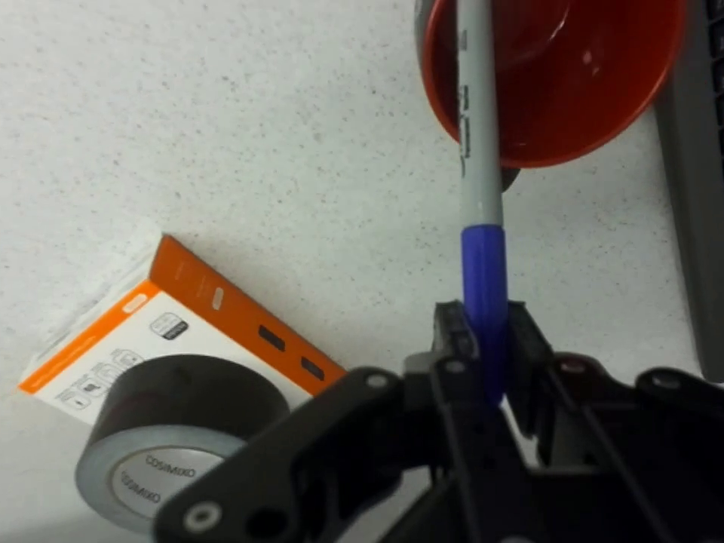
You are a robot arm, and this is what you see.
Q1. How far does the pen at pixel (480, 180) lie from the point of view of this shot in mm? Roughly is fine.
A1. 163 millimeters.

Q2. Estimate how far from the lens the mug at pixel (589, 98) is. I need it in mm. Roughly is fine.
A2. 219 millimeters.

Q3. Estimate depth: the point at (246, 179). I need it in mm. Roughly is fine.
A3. 312 millimeters.

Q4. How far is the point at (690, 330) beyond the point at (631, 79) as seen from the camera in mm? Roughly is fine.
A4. 197 millimeters.

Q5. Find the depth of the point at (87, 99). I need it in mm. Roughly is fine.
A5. 281 millimeters.

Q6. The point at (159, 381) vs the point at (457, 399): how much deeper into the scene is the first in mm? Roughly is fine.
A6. 203 millimeters.

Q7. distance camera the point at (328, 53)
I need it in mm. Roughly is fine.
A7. 271 millimeters.

